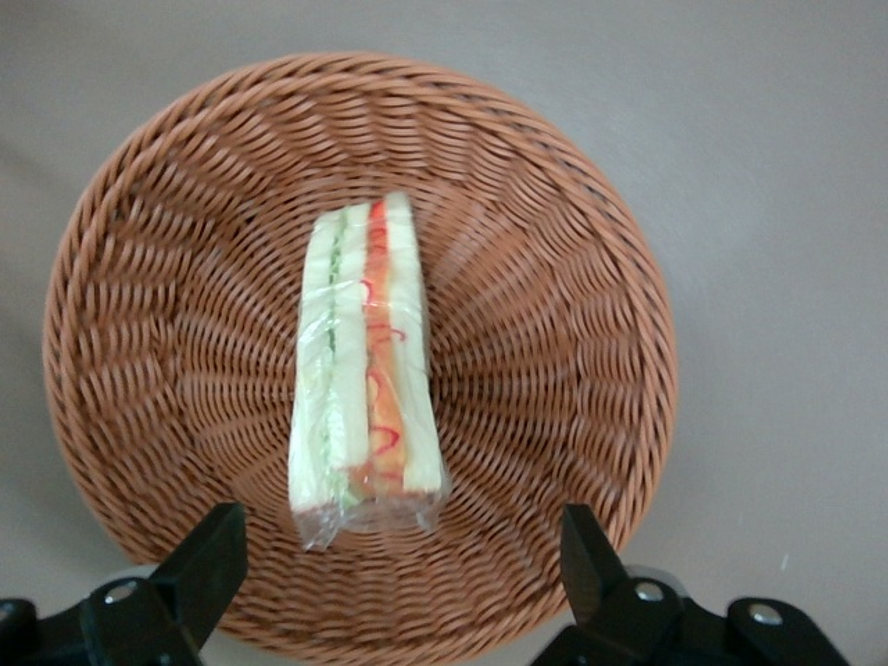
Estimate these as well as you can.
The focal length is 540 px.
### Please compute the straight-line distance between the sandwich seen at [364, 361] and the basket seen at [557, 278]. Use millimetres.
roughly 116 millimetres

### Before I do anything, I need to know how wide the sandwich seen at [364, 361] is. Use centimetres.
Best guess: 5.1 centimetres.

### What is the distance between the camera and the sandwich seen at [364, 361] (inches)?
About 7.9 inches from the camera.

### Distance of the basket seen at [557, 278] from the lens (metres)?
0.269 metres from the camera.

